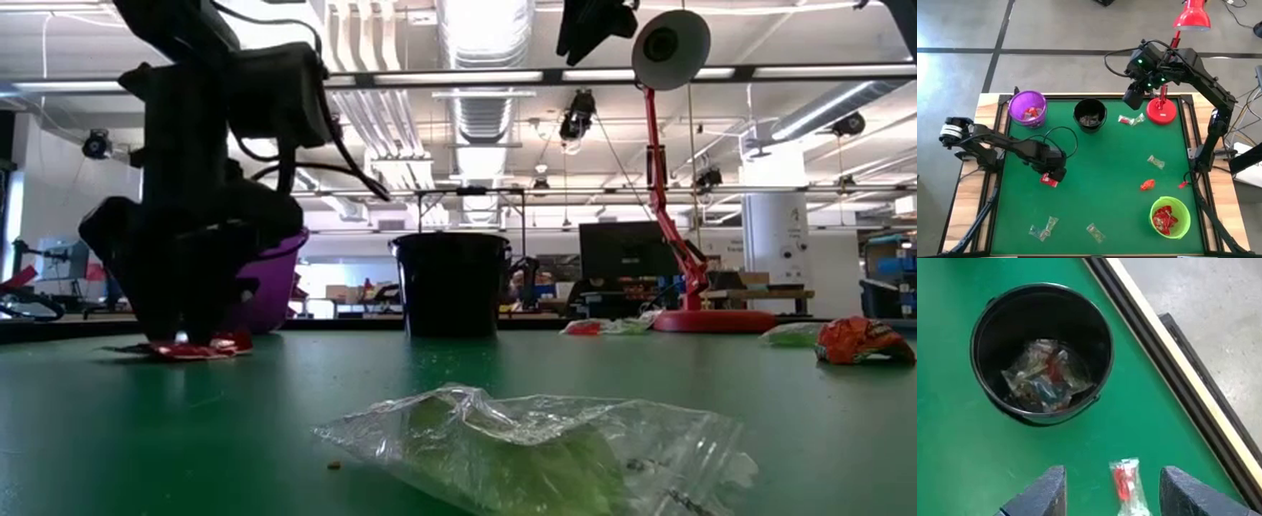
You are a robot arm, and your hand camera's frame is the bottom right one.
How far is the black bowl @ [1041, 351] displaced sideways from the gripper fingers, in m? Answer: 0.074 metres to the left
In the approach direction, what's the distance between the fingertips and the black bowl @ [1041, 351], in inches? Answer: 13.9 inches
